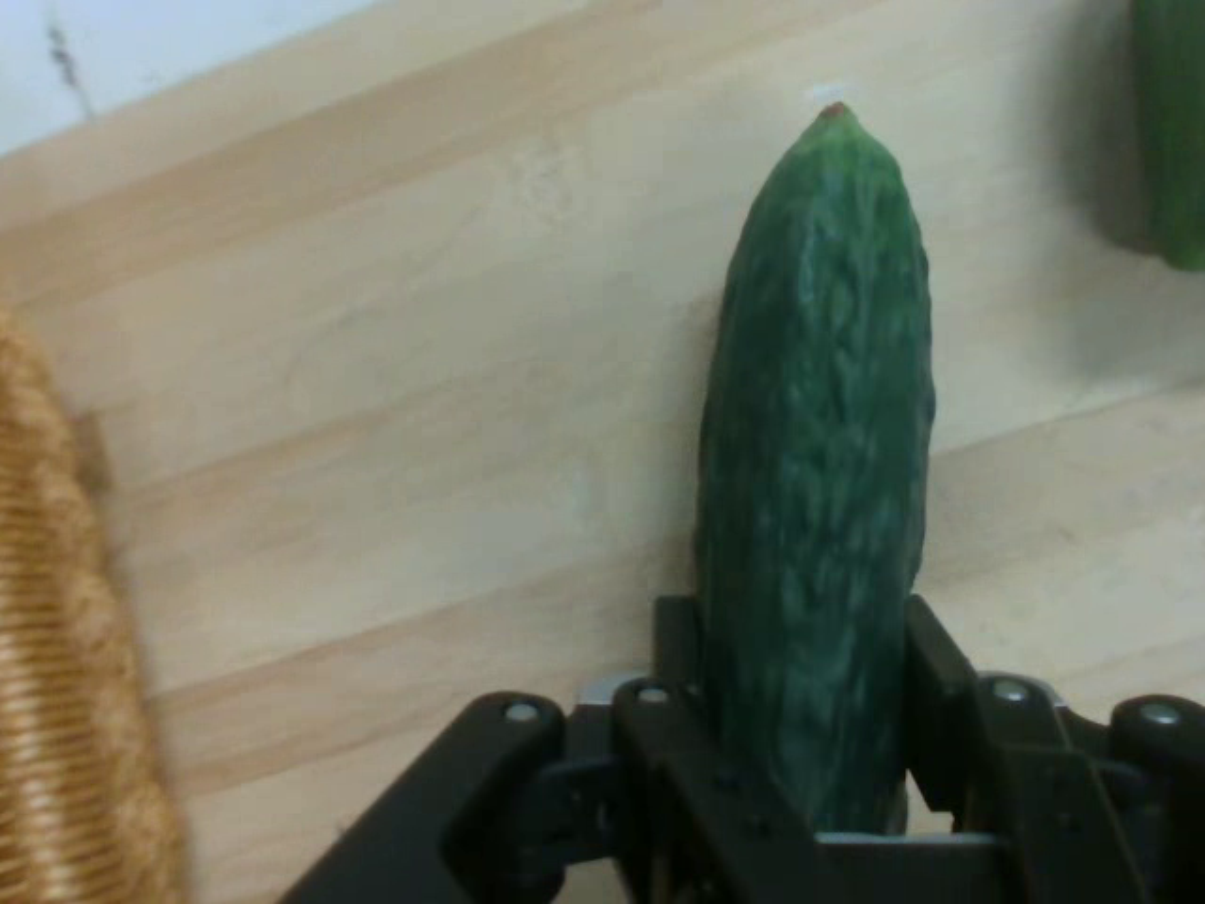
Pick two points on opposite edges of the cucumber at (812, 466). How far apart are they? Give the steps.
Physical size ≈ 3.3 cm
Edges: (698, 457), (927, 476)
Size in pixels = √((927 - 698)² + (476 - 457)²) = 230 px
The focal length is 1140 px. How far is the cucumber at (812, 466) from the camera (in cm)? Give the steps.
Depth = focal length × physical size / size in pixels = 1140 × 3.3 / 230 = 16.4 cm
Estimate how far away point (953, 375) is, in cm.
23.2
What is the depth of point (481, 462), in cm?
24.5
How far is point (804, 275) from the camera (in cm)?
15.7
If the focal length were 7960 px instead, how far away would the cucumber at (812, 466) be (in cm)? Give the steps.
Depth = focal length × physical size / size in pixels = 7960 × 3.3 / 230 = 114.2 cm
